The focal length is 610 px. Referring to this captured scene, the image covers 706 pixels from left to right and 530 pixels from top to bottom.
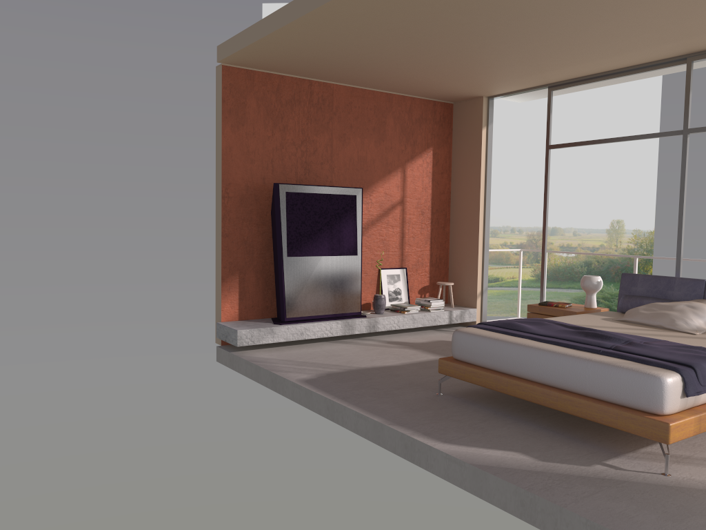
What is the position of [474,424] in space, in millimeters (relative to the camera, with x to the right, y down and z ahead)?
(871, 1142, 4375)

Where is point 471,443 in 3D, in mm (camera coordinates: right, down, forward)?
(779, 1167, 4003)

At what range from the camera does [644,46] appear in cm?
587

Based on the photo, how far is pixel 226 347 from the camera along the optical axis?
689cm

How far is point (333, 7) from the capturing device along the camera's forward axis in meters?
4.94

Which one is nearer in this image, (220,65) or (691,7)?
(691,7)

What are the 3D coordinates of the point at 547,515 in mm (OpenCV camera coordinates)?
(1017, 1304, 3191)

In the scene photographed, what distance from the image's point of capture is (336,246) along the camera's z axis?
286 inches

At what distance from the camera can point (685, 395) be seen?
370 cm

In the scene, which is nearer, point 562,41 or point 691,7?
point 691,7

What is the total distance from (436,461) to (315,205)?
3856 millimetres

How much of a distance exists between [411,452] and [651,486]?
1.45 metres

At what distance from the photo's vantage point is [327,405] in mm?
4987

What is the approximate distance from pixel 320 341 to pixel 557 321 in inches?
117

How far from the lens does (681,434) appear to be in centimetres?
359

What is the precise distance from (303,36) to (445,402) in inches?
140

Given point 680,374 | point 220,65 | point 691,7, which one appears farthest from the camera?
point 220,65

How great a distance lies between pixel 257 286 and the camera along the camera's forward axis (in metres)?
7.19

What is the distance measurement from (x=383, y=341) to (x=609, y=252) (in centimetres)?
1993

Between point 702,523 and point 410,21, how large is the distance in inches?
167

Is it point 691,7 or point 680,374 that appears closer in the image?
point 680,374

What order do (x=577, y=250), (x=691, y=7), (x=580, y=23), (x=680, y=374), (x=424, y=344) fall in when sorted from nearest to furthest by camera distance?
(x=680, y=374) → (x=691, y=7) → (x=580, y=23) → (x=424, y=344) → (x=577, y=250)

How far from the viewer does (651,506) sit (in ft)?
10.3
